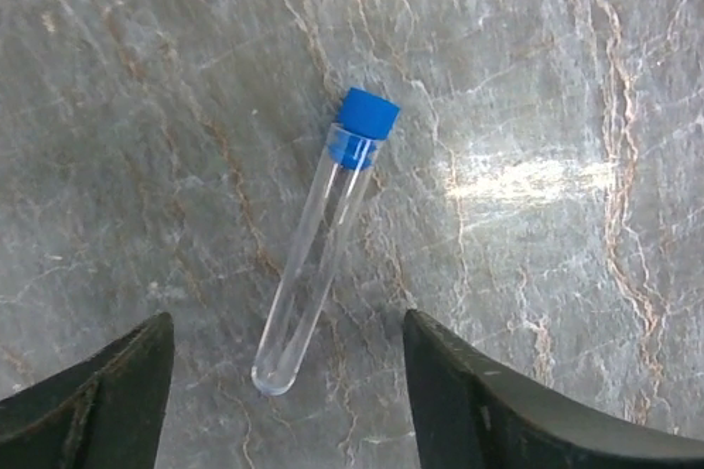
Can you tell me the distance from the gripper's fingers to the blue-capped tube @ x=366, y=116? Reply in plain English. -> Close to 2.3 inches.
